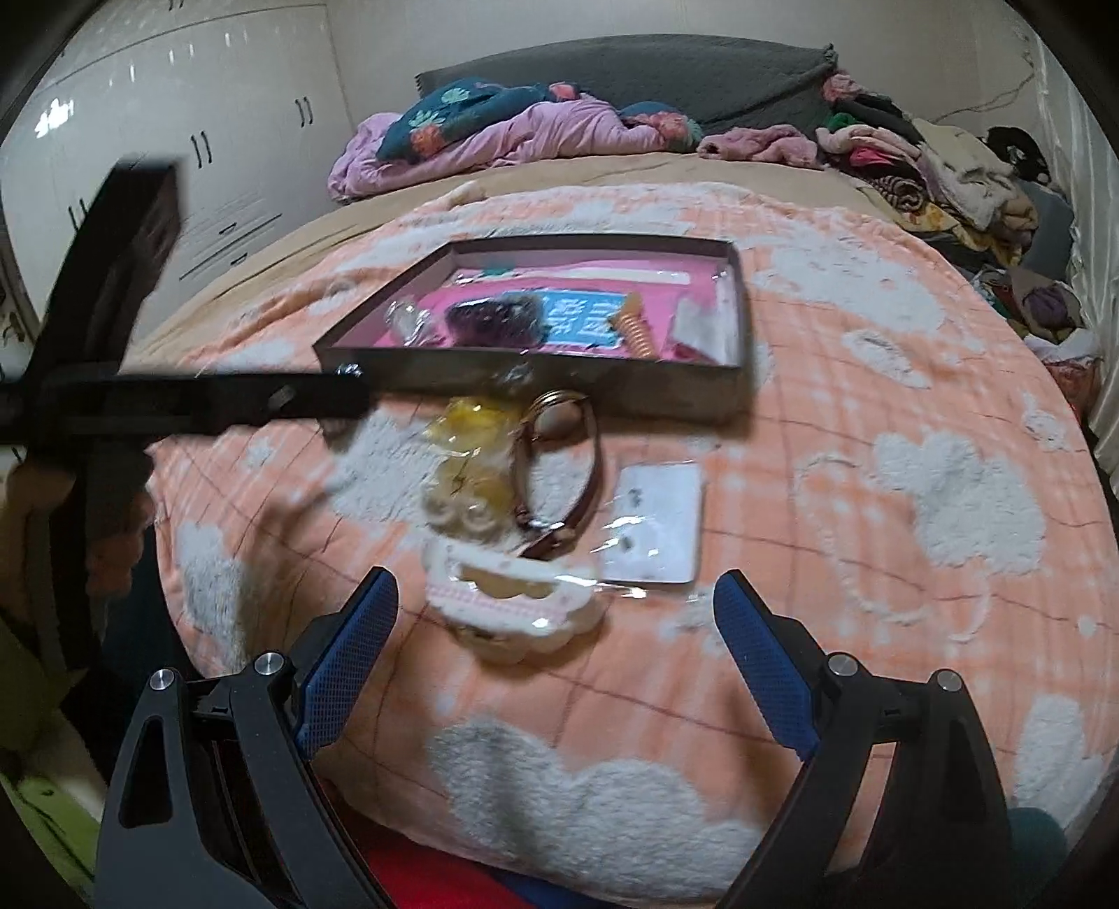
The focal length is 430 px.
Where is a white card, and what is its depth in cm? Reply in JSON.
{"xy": [657, 524], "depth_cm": 18.4}
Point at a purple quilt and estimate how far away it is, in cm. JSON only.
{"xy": [503, 132], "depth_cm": 122.2}
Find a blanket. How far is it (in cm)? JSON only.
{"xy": [909, 490], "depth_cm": 17.2}
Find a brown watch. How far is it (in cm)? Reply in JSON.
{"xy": [559, 462], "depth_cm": 23.0}
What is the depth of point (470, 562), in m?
0.167
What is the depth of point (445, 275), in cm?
42.9
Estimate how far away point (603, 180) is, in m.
0.830
